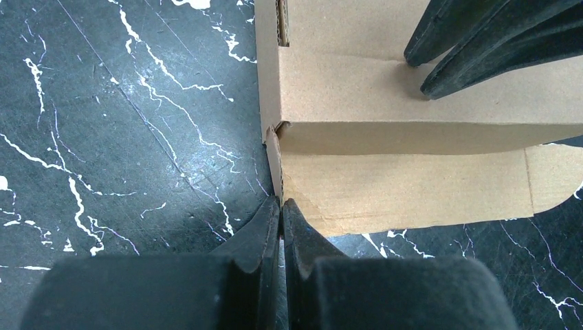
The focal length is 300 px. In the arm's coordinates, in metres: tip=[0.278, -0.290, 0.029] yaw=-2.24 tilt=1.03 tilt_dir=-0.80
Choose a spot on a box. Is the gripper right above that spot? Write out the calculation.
Box: pixel (391, 159)
Where the gripper would land: (276, 203)
Gap right in the picture ≈ 0.069 m
Gap up in the picture ≈ 0.027 m
Picture right, in the arm's axes = (cos(yaw), sin(yaw)) = (cos(-2.24), sin(-2.24)) = (-0.620, -0.784)
Picture up, in the arm's axes = (-sin(yaw), cos(yaw)) = (0.784, -0.620)
Move = gap right * picture right + gap up * picture up = 0.069 * (-0.620, -0.784) + 0.027 * (0.784, -0.620) = (-0.022, -0.071) m
Target = tip + move = (0.278, -0.290) + (-0.022, -0.071) = (0.256, -0.361) m
Distance to move = sqrt((-0.022)^2 + (-0.071)^2) = 0.074 m
Lined up (within 0.02 m)? 0.074 >= 0.02, so no
